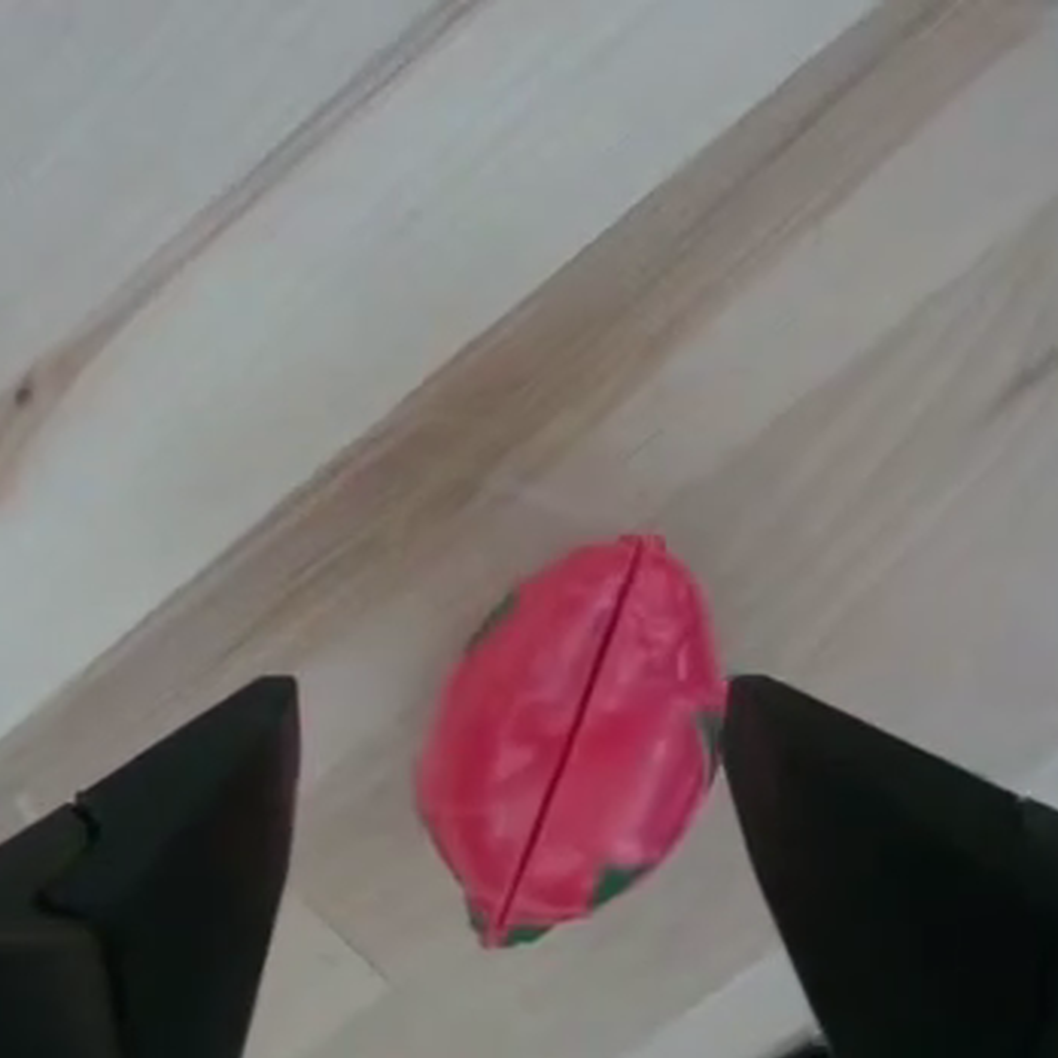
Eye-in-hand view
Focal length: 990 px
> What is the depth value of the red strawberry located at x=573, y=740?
15.1 centimeters
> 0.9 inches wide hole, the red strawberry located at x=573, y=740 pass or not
No
